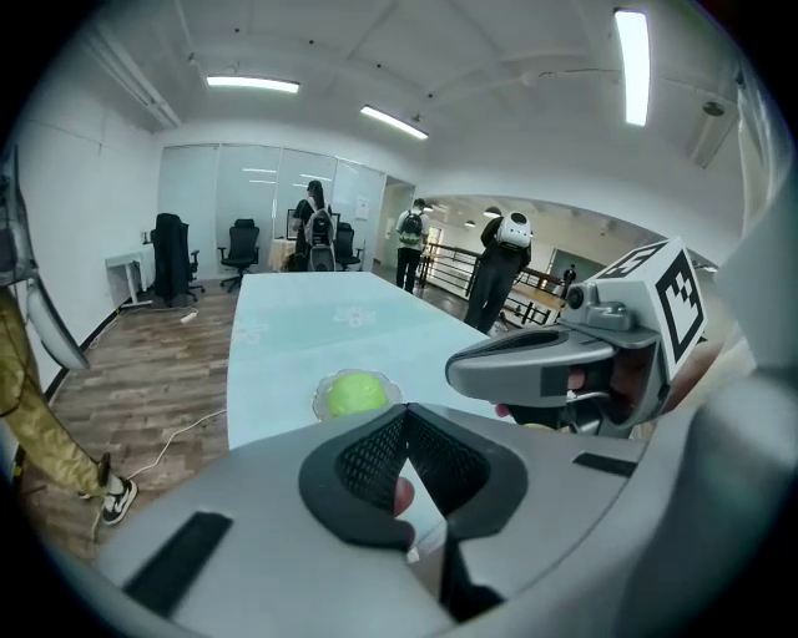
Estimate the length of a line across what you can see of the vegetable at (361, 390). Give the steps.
True size ~ 9.8 cm
Opposite edges: (326, 399), (382, 386)
Size in pixels = sqrt((382 - 326)**2 + (399 - 386)**2) = 57 px
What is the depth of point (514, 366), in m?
0.09
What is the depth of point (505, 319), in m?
3.04
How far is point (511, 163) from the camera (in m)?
2.59
